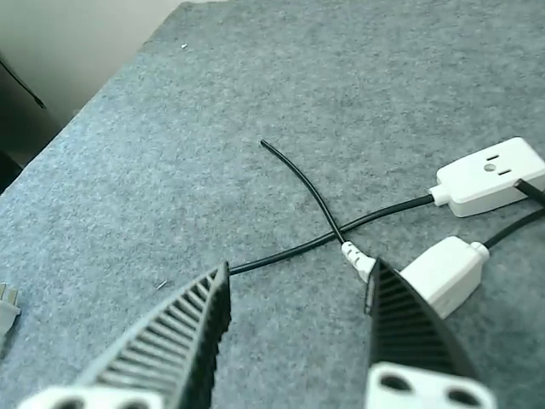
the spot at pixel <518, 296> compared to the spot at pixel <192, 119>, nearer: the spot at pixel <518, 296>
the spot at pixel <342, 250> z-depth: 22.3 centimetres
camera depth of the spot at pixel <301, 389>: 19.3 centimetres
the spot at pixel <192, 119> / the spot at pixel <192, 216> distance: 12.2 centimetres
sensor-to-spot at pixel <192, 216> distance: 29.0 centimetres
